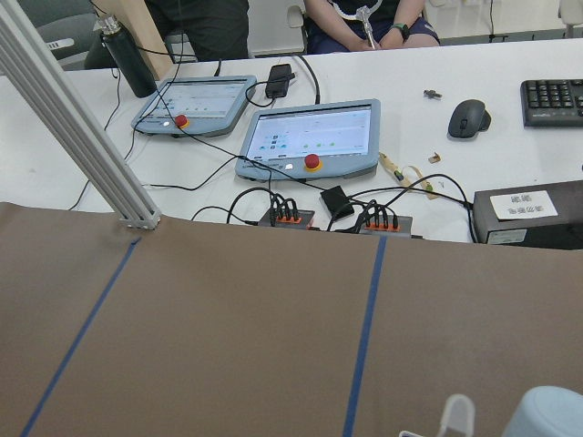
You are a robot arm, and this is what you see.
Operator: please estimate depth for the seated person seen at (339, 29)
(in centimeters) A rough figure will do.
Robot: 151
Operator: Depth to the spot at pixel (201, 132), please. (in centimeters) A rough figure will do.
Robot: 100
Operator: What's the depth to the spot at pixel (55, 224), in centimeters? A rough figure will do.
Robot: 77
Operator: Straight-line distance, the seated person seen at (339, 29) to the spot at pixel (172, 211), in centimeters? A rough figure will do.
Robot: 101
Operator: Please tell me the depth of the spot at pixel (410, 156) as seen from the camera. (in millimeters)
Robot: 831
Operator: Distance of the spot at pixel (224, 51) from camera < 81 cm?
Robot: no
